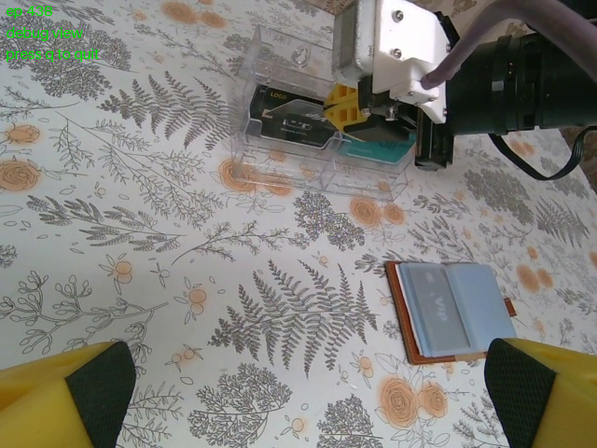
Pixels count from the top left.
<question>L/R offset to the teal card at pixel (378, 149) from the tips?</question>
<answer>Right by 8.0 centimetres</answer>
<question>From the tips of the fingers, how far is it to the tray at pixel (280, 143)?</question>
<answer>29.9 centimetres</answer>
